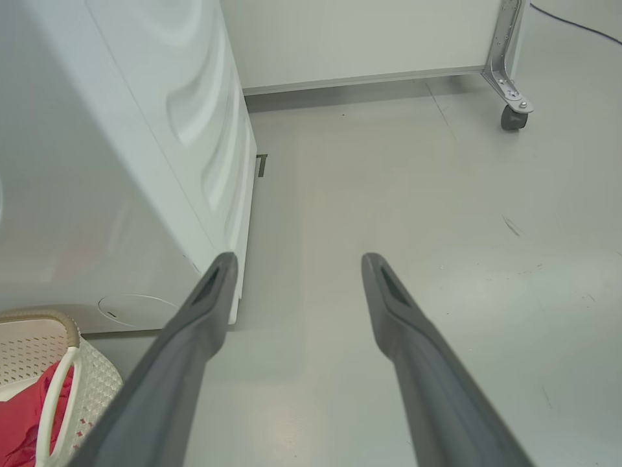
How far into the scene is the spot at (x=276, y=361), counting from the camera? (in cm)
39.9 centimeters

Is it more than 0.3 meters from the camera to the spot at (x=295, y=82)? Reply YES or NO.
YES

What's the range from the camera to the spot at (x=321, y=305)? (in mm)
449 millimeters

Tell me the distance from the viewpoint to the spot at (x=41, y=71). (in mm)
161 millimeters

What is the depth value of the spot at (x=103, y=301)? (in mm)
337 millimeters

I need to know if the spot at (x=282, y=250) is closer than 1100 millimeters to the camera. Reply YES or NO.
YES

